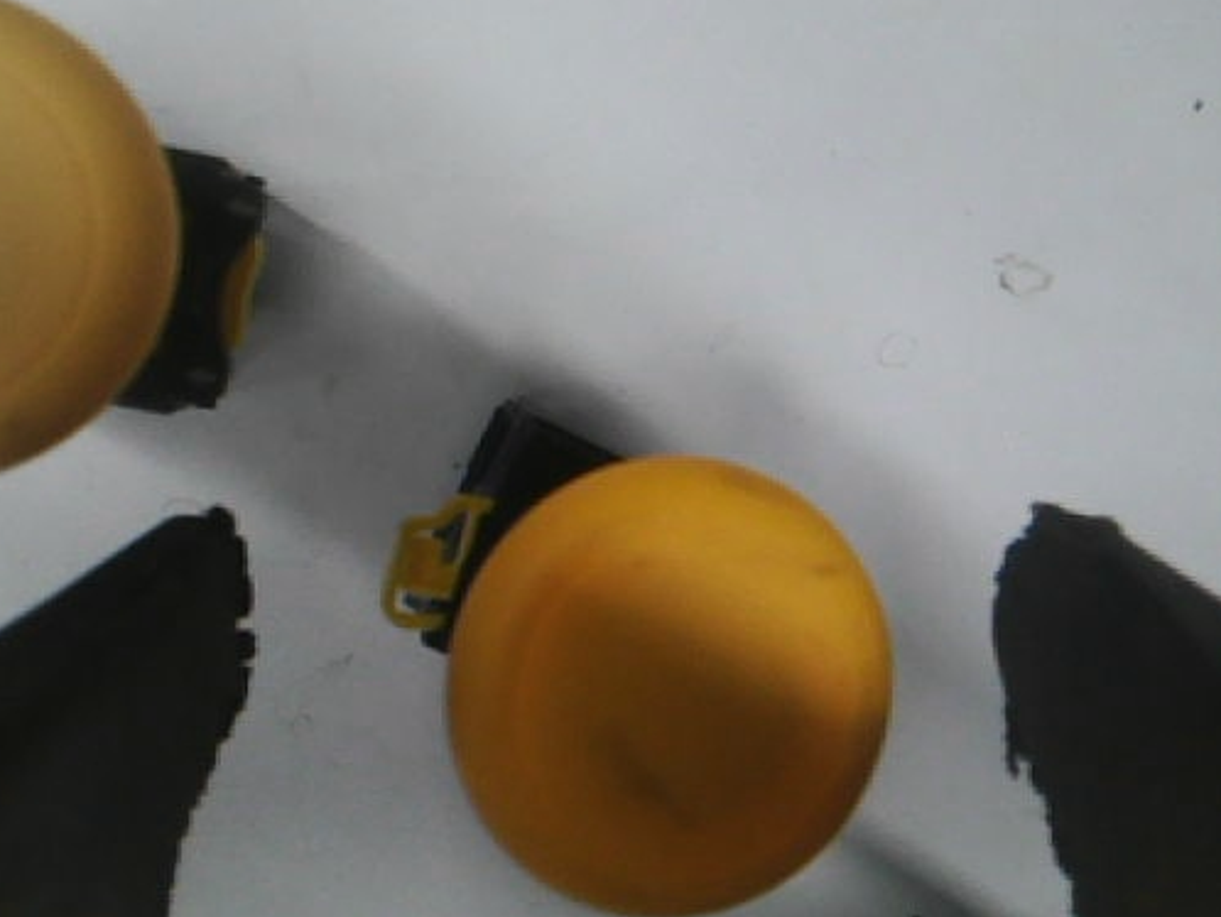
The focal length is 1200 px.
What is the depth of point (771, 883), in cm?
10.3
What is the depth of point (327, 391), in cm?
16.8
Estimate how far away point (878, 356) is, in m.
0.183
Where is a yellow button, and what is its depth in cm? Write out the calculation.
Position in the image: (673, 682)
Edges: (447, 687), (891, 687)
Apparent span = 891 − 447 = 444 px
Real span ≈ 3.8 cm
Depth = focal length × real span ÷ apparent span = 1200 × 3.8 ÷ 444 = 10.3 cm
